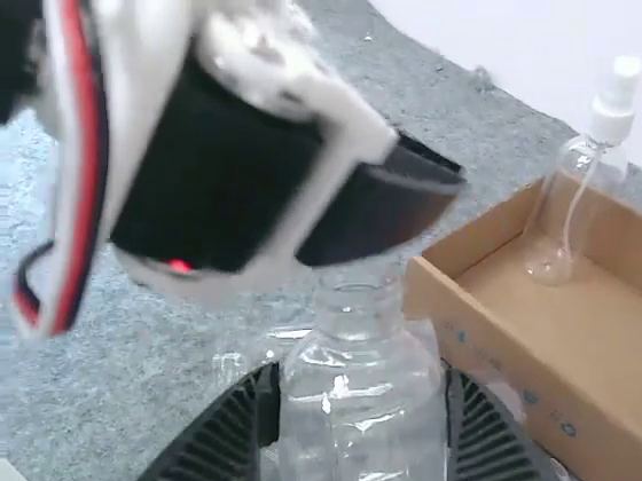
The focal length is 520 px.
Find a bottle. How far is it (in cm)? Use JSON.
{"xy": [592, 160], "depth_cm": 29.8}
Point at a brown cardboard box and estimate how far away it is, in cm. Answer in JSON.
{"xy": [617, 355], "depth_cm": 31.9}
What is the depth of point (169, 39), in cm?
6.8
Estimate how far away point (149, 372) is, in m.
0.281
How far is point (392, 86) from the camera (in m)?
0.549
